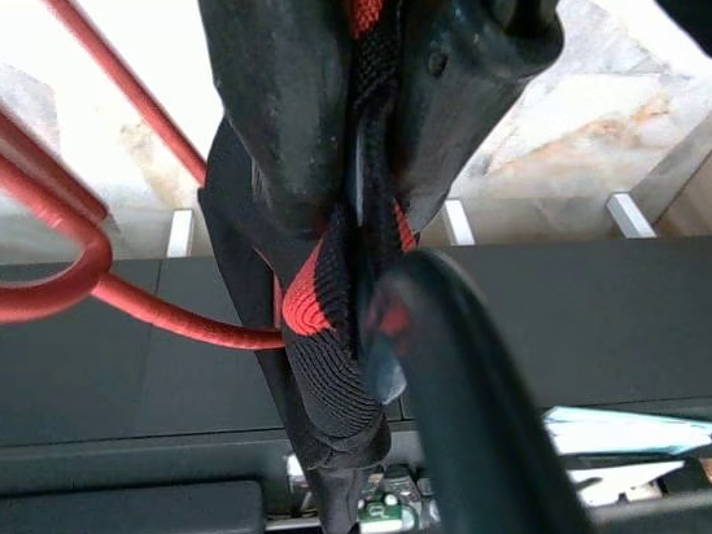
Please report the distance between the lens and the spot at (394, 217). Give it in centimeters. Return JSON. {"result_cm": 6.1}
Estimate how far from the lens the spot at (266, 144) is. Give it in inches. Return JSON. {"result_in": 2.4}
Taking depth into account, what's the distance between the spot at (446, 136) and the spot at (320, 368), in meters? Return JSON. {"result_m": 0.047}
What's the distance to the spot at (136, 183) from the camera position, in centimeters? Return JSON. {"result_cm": 101.3}
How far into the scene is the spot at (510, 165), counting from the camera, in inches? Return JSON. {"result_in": 42.7}
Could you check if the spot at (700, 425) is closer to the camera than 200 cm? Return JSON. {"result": true}
